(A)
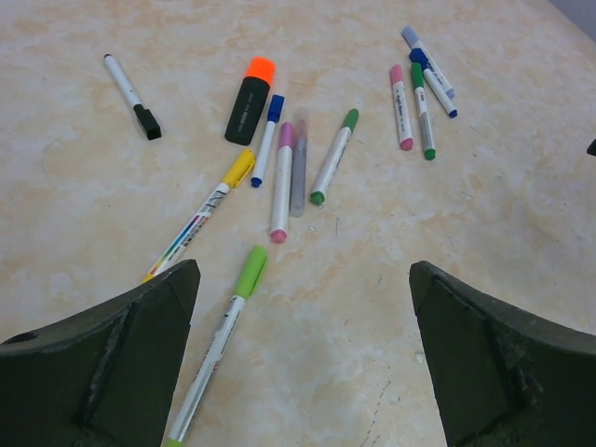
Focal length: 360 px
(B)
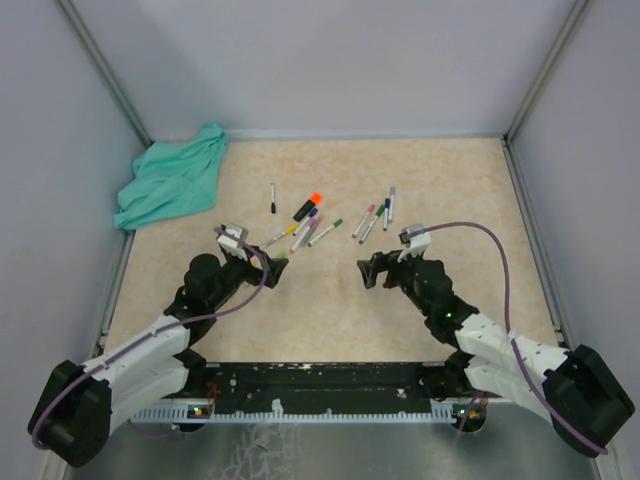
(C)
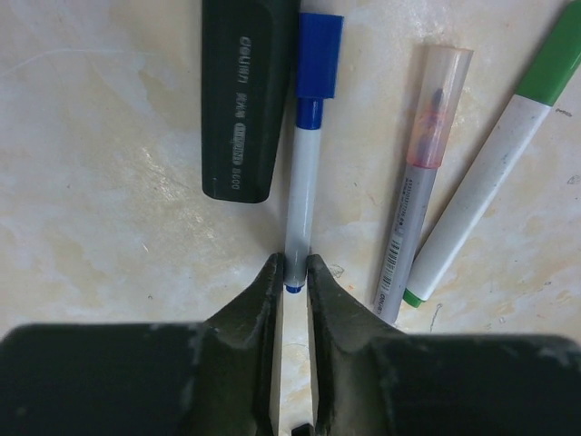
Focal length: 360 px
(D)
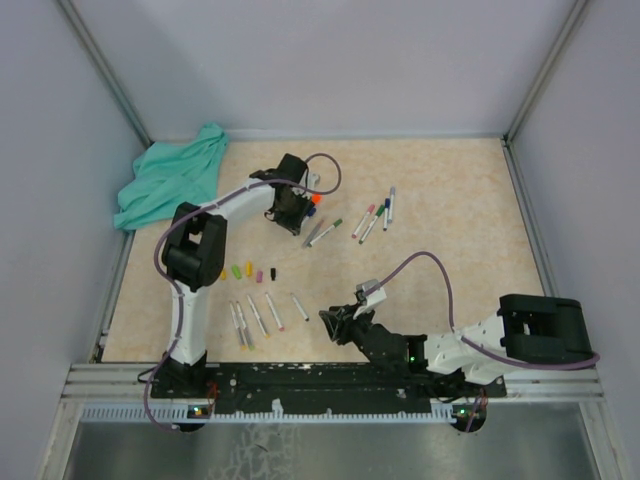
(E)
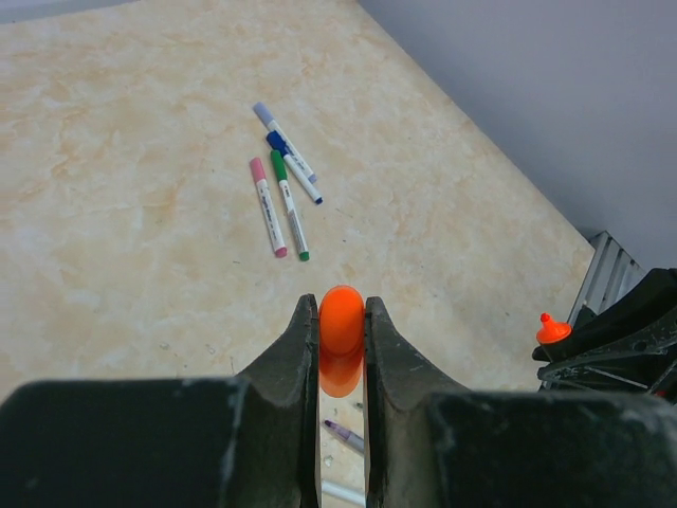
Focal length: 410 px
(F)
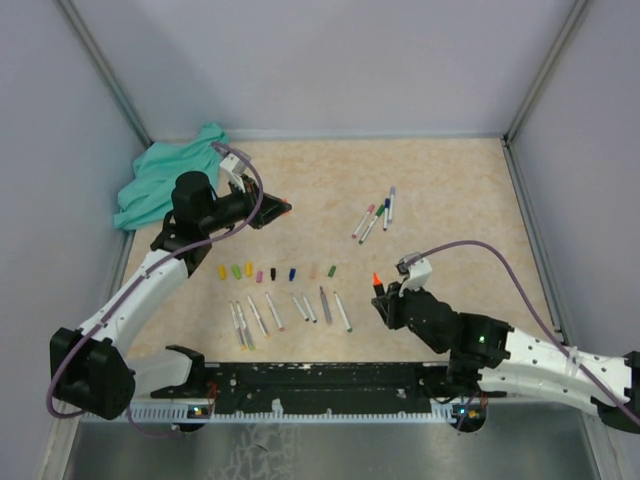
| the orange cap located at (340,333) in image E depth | 12.6 centimetres. |
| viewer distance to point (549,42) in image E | 64.6 centimetres. |
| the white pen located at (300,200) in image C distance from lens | 12.7 centimetres. |
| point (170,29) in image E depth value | 51.6 centimetres. |
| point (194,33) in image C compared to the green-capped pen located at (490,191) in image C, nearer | Point (194,33) in image C. |
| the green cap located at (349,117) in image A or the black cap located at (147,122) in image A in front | The black cap. |
